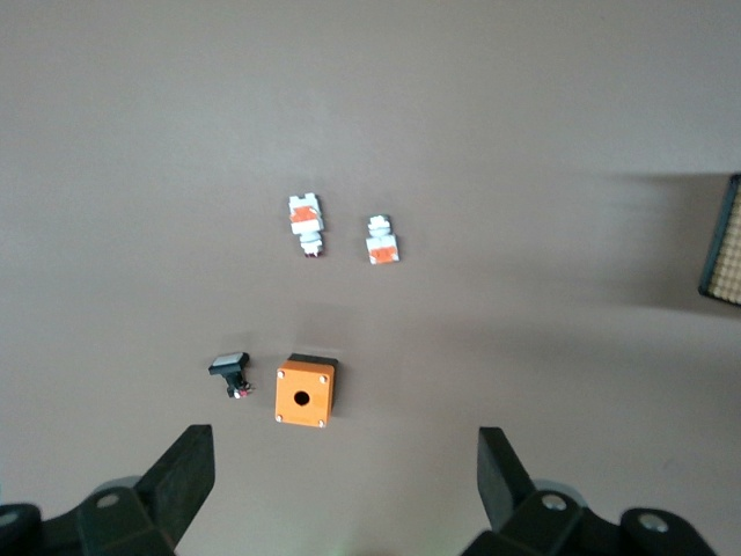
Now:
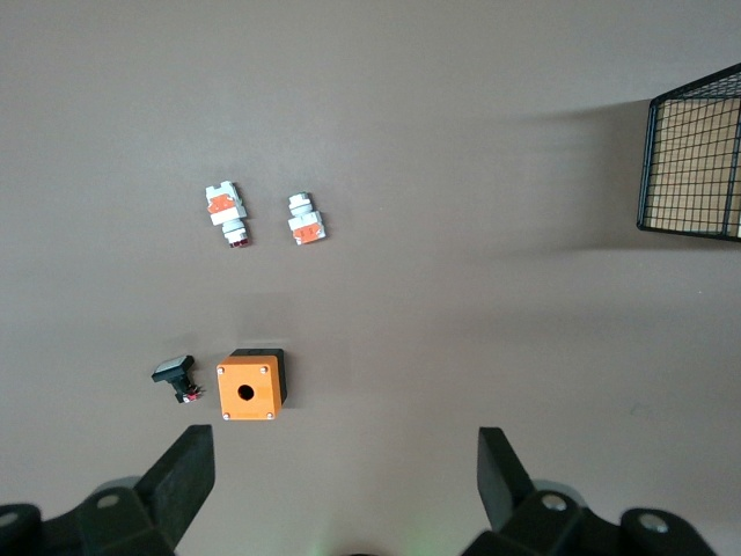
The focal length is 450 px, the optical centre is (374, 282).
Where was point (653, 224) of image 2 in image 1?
[716, 292]
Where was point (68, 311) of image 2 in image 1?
[135, 294]
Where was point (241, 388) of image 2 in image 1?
[298, 393]
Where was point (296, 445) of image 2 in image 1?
[336, 452]
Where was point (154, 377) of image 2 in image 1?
[211, 369]
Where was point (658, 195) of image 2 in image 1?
[726, 265]
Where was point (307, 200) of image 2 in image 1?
[387, 223]
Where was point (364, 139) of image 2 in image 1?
[449, 172]
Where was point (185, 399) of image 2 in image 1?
[236, 394]
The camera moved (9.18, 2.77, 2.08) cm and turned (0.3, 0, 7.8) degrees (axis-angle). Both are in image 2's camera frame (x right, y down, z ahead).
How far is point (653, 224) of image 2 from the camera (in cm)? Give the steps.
Match in image 1: (716, 292)
Lens distortion: small
Corrected for the turn = (716, 292) rotated by (-0.3, 0, -7.8) degrees = (714, 248)
Parallax in x = 714 - 653 = 61 px
Pixels from centre = 714 - 374 = 340 px
Depth = (focal length * move right - pixels from centre * move ahead) / parallax = (450 * 9.18 - 340 * 2.08) / 61 = (4131 - 707.2) / 61 = 3423.8 / 61 = 56.1 cm
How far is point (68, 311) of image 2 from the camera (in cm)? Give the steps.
Match in image 1: (135, 294)
Lens distortion: small
Corrected for the turn = (135, 294) rotated by (-0.3, 0, -7.8) degrees = (139, 329)
Parallax in x = 139 - 68 = 71 px
Pixels from centre = 139 - 374 = -235 px
Depth = (focal length * move right - pixels from centre * move ahead) / parallax = (450 * 9.18 - (-235) * 2.08) / 71 = (4131 - (-488.8)) / 71 = 4619.8 / 71 = 65.1 cm
